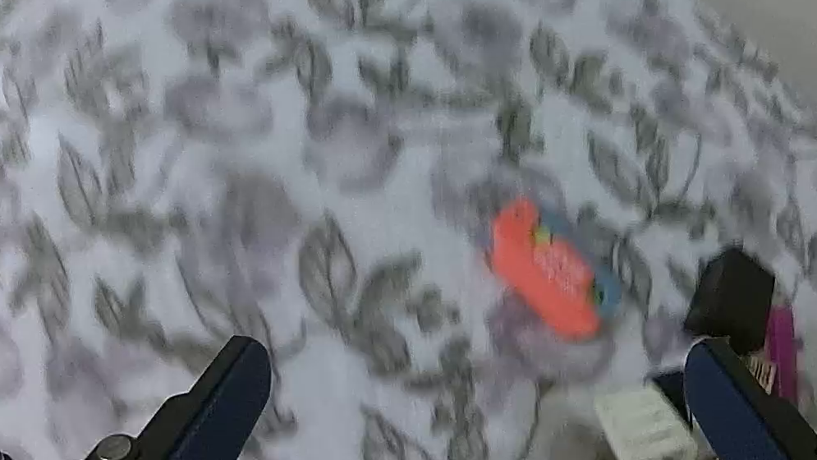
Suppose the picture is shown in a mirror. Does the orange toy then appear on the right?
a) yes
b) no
b)
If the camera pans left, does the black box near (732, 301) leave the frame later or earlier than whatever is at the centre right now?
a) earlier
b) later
a)
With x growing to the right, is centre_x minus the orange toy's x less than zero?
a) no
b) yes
b)
